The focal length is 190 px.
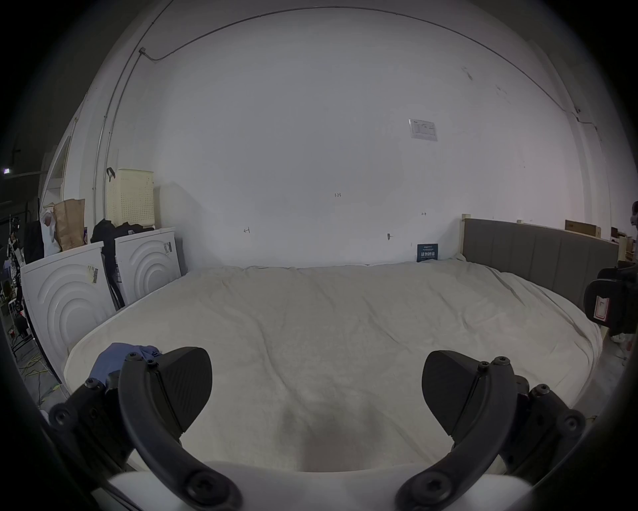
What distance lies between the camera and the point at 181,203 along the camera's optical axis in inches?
48.40

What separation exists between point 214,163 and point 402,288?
57.21 inches

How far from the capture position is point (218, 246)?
1287 millimetres

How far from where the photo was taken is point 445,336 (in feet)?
1.359

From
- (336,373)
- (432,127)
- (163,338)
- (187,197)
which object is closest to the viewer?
(336,373)

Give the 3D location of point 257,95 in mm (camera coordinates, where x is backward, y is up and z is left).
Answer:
(-1026, 1199, 461)

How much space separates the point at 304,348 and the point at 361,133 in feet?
4.188

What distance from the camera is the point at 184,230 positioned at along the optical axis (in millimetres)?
1276

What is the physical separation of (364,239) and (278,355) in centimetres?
98.0

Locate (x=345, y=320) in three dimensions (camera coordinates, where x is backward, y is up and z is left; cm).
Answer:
(-55.5, -19.7, -8.1)

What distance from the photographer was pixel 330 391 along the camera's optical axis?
1.004ft

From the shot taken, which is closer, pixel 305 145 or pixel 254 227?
pixel 305 145

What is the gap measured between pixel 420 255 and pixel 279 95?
1.558 meters

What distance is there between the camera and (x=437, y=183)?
1123 millimetres

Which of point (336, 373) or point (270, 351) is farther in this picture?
point (270, 351)

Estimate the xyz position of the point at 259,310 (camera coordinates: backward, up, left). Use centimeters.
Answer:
(-62.7, -19.1, 21.0)

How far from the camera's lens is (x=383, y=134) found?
1.074 m

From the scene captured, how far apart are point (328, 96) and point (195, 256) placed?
1575mm

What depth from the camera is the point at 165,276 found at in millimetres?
1040

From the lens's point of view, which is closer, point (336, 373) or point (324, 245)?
point (336, 373)

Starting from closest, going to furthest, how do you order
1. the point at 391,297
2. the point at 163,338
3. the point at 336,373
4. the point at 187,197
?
the point at 336,373 → the point at 163,338 → the point at 391,297 → the point at 187,197

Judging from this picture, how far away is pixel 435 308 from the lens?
1.838ft

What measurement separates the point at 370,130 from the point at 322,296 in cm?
111.7
